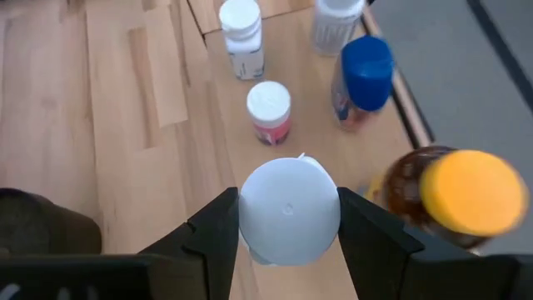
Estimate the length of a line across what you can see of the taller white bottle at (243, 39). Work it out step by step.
Real size ≈ 3.7 cm
Opposite edges: (225, 41), (261, 38)
Size in pixels = sqrt((261 - 225)^2 + (41 - 38)^2) = 36 px
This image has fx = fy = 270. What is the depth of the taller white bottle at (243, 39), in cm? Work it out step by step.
Distance from the camera = focal length * real size / size in pixels = 270 * 3.7 / 36 = 27.8 cm
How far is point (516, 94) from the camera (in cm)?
120.1
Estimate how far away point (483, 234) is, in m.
0.146
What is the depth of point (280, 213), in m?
0.102
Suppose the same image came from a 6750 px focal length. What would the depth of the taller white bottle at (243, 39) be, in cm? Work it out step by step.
Distance from the camera = focal length * real size / size in pixels = 6750 * 3.7 / 36 = 693.8 cm
